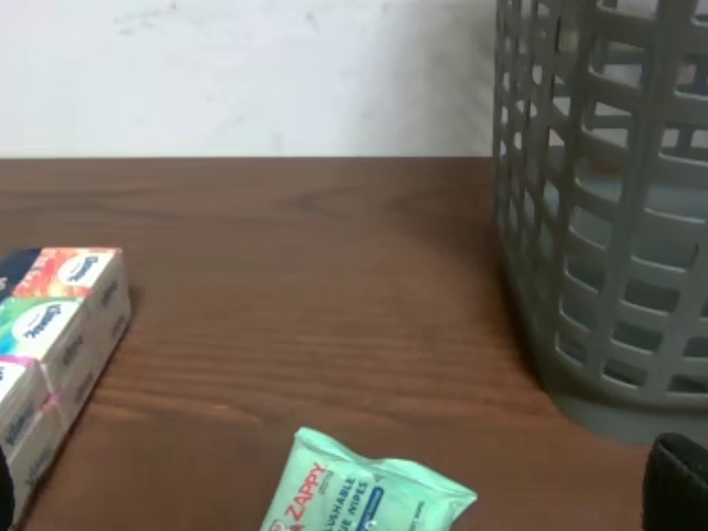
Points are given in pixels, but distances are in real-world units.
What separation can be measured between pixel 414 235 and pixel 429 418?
0.635ft

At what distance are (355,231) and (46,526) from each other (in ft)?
1.000

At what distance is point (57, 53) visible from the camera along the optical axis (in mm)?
561

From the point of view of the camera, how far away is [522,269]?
1.209 ft

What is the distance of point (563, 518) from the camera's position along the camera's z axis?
0.281m

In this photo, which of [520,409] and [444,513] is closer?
[444,513]

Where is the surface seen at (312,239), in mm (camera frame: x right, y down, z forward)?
(-34, -21, 484)

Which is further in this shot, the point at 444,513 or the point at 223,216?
the point at 223,216

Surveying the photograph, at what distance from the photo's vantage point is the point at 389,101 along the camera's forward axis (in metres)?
0.590

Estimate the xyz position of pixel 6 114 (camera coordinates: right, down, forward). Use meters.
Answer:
(-0.354, -0.154, 0.593)

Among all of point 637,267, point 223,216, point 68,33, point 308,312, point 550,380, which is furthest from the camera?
point 68,33

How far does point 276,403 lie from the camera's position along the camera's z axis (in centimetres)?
33.4

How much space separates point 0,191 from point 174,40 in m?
0.217

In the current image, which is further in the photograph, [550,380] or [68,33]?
[68,33]

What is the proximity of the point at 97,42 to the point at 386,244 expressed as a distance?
33.9 centimetres

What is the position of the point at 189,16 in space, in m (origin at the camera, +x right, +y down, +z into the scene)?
(-0.150, -0.227, 0.546)

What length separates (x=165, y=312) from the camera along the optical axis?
399 mm

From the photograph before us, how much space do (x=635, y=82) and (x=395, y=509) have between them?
186 millimetres

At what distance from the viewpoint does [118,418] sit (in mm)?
321

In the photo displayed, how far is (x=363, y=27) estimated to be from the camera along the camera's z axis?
55.3 cm

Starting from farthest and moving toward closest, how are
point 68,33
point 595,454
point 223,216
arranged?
1. point 68,33
2. point 223,216
3. point 595,454

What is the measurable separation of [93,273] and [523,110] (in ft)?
0.823

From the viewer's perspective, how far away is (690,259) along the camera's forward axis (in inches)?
9.61
